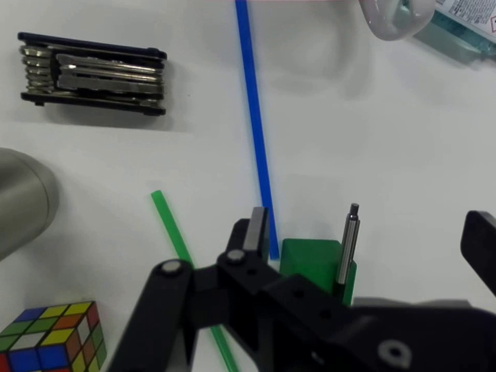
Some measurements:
the multi-tool width (cm): 4
viewer distance to the blue straw (cm): 27
range to the pen (cm): 25
the multi-tool depth (cm): 22
